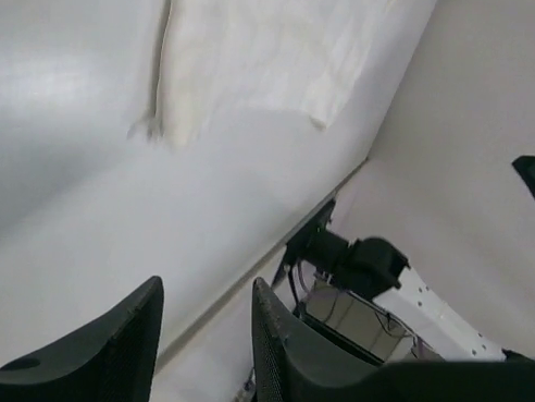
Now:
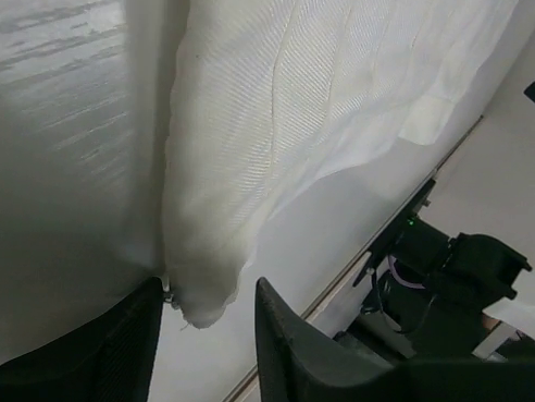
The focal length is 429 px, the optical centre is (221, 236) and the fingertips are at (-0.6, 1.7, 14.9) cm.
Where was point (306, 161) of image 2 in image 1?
[240, 77]
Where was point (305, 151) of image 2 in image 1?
[239, 70]
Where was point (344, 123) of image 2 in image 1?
[264, 64]
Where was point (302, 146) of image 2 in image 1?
[237, 65]
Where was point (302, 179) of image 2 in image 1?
[238, 94]
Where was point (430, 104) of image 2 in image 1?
[322, 89]
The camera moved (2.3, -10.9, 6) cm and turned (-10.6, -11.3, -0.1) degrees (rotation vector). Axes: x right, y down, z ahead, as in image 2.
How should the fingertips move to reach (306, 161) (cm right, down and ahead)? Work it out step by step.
In image 1: (240, 77)
Lens distortion: small
Without the rotation = (240, 77) rotated by (10.6, 11.3, 0.1) degrees = (333, -28)
Shift in y = -28 - 161 = -189 px
Pixels from centre = -28 - 236 = -264 px
Depth = (focal length * move down - pixels from centre * move ahead) / shift = (429 * (-10.9) - (-264) * 6) / (-189) = (-4676.1 - (-1584)) / (-189) = -3092.1 / (-189) = 16.4 cm
Right of the camera = (x - centre x) * depth / focal length = (306 - 221) * 16.4 / 429 = 3.2 cm
Down from the camera = (y - centre y) * depth / focal length = (161 - 236) * 16.4 / 429 = -2.9 cm
From the fingertips = (right, down, depth) - fingertips = (3.2, -2.9, 16.4) - (-0.6, 1.7, 14.9) = (3.8, -4.6, 1.5) cm
Between the fingers? no
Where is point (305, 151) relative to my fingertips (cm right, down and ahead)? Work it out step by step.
In image 1: (239, 70)
Lens distortion: small
Without the rotation = (239, 70) rotated by (10.6, 11.3, 0.1) degrees = (332, -37)
Shift in y = -37 - 151 = -188 px
Pixels from centre = -37 - 236 = -273 px
Depth = (focal length * move down - pixels from centre * move ahead) / shift = (429 * (-10.9) - (-273) * 6) / (-188) = (-4676.1 - (-1638)) / (-188) = -3038.1 / (-188) = 16.2 cm
Right of the camera = (x - centre x) * depth / focal length = (305 - 221) * 16.2 / 429 = 3.2 cm
Down from the camera = (y - centre y) * depth / focal length = (151 - 236) * 16.2 / 429 = -3.2 cm
From the fingertips = (right, down, depth) - fingertips = (3.2, -3.2, 16.2) - (-0.6, 1.7, 14.9) = (3.8, -4.9, 1.3) cm
Between the fingers? no
